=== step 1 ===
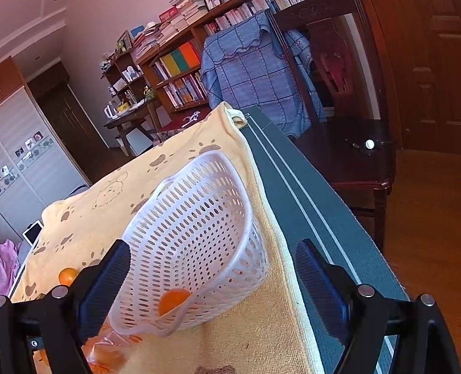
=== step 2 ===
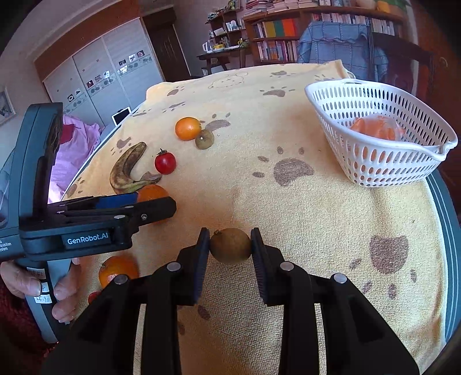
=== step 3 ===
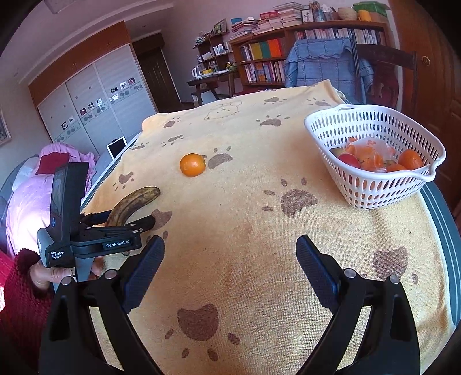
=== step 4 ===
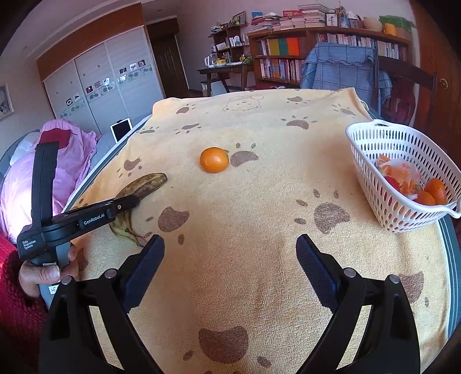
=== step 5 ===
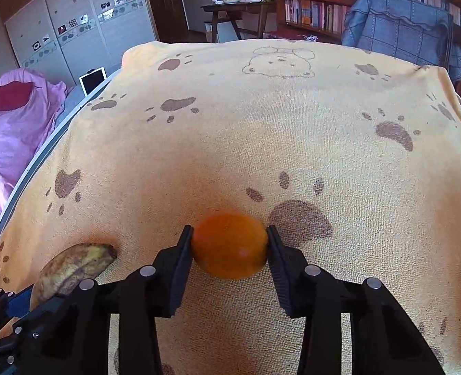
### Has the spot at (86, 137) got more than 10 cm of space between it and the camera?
Yes.

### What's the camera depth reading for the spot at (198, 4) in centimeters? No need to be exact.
~296 cm.

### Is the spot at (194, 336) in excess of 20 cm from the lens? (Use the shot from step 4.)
No.

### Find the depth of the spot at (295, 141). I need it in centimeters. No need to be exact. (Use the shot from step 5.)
~17 cm.

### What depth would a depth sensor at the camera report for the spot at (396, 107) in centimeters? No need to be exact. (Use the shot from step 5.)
~18 cm.

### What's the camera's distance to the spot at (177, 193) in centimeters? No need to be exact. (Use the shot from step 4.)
~25 cm.

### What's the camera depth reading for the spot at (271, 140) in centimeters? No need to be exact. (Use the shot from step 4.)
~30 cm.

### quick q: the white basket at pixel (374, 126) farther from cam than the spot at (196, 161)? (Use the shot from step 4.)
No.

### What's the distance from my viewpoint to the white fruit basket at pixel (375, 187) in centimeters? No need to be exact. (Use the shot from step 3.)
~11 cm.

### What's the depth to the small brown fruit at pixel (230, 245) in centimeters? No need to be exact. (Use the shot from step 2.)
~11 cm.

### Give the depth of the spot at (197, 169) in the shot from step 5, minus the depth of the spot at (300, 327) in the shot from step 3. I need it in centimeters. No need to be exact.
6 cm.

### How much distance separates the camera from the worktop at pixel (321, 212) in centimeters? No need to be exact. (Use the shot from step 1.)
~26 cm.

